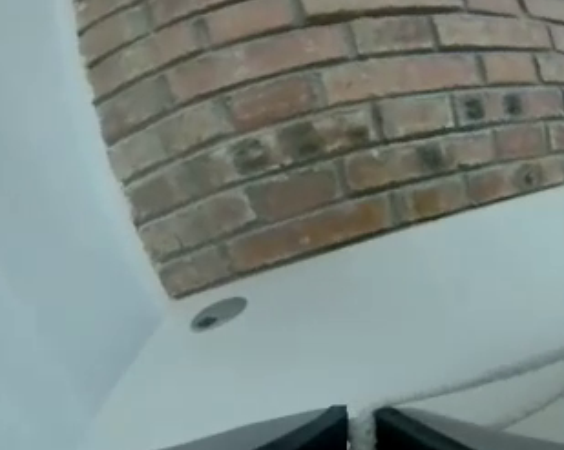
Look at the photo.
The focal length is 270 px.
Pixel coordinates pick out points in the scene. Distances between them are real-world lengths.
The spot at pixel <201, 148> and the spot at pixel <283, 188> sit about 12.0 cm from each other.
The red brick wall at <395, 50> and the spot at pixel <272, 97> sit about 17.7 cm from each other.
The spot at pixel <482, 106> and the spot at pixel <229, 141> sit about 36.7 cm from each other.
